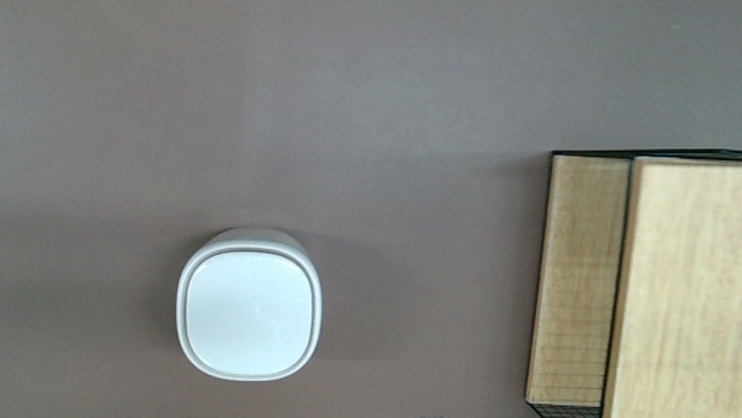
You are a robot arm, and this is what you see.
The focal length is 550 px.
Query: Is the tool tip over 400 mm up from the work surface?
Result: Yes.
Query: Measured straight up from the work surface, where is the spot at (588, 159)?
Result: Around 20 mm.
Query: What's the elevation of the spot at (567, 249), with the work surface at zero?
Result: Around 21 mm.
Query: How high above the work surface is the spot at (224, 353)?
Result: Around 134 mm.
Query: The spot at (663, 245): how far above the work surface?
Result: Around 169 mm.
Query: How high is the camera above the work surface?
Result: Around 620 mm.
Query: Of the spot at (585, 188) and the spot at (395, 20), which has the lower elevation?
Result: The spot at (395, 20).
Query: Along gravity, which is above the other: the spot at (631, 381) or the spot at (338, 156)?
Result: The spot at (631, 381).
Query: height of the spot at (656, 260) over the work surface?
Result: Around 169 mm.
